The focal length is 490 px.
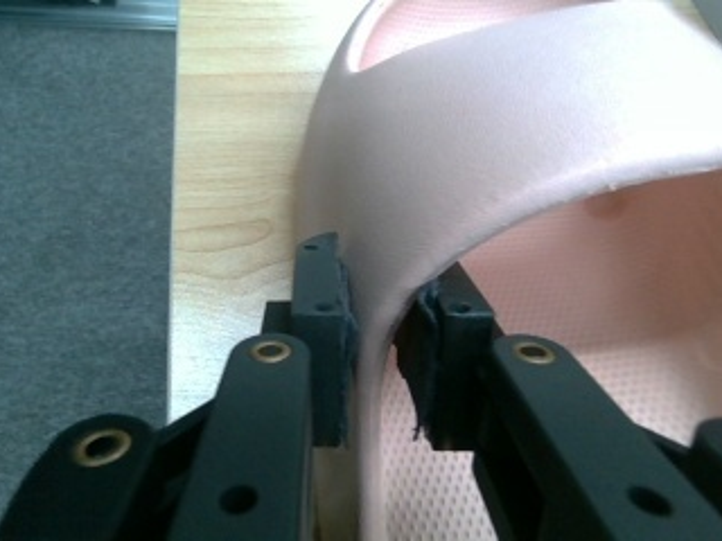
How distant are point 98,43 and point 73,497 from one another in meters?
1.151

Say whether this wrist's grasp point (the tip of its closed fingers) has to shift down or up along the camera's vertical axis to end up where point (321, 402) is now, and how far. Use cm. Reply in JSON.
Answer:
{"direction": "down", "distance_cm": 2.0}

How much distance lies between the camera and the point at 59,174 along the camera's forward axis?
2.703 feet

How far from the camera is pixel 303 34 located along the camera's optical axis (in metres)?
0.186

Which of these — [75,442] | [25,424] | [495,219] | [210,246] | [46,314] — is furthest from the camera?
[46,314]

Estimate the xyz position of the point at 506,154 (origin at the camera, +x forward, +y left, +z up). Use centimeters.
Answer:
(8.4, -2.4, 1.9)

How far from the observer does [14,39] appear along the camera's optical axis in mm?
918

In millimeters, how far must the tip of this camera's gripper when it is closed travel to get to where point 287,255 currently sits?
42

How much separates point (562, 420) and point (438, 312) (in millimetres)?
27

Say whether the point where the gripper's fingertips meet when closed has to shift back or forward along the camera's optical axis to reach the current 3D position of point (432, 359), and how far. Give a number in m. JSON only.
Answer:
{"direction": "back", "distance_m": 0.030}

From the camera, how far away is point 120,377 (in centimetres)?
71.4

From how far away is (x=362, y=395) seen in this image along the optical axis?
0.090 metres

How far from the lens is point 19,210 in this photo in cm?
78.1

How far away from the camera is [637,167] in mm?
79

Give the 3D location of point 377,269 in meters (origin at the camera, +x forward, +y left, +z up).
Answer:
(0.090, -0.003, 0.000)

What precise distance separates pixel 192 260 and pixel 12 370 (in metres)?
0.734

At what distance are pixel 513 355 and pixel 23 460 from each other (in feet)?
2.606

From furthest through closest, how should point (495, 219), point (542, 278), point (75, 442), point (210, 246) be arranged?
point (542, 278) → point (210, 246) → point (495, 219) → point (75, 442)

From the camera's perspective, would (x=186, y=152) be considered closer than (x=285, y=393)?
No

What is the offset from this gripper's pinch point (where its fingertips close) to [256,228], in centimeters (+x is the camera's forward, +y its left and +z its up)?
(3.6, 3.3, 1.5)

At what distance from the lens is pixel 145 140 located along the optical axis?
88.9cm

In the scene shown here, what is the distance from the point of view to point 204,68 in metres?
0.169

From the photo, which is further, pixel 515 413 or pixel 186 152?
pixel 186 152

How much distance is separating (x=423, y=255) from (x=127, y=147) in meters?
0.935

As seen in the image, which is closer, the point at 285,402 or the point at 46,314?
the point at 285,402

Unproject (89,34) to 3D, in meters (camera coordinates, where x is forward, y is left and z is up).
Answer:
(0.961, 0.562, 0.487)
